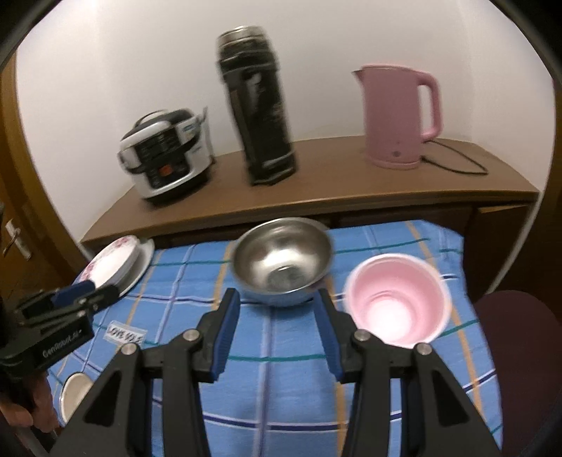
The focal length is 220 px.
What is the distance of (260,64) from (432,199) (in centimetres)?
39.6

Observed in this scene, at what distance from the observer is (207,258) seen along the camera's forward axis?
0.356m

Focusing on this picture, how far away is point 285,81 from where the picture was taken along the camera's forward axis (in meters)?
0.526

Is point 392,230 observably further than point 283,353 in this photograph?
Yes

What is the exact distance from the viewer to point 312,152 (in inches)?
21.08

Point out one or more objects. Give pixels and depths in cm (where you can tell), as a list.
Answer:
- dark chair (519,351)
- small white bowl (75,397)
- steel bowl (281,264): 29.5 cm

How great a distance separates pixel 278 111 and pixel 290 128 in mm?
304

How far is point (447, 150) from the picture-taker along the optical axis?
0.451 meters

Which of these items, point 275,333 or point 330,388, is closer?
point 330,388

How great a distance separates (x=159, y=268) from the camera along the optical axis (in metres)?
0.364

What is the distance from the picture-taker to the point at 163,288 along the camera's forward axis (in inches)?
12.70

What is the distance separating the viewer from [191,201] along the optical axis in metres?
0.442

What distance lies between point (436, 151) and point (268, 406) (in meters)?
0.687

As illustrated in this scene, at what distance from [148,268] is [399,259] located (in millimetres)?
425

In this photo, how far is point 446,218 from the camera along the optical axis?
34.2 centimetres

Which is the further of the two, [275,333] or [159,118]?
[159,118]

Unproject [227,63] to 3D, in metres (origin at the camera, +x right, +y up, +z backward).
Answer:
(-0.082, 0.304, -0.271)

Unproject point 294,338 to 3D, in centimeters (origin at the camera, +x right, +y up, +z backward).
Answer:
(2.2, -11.1, -22.8)
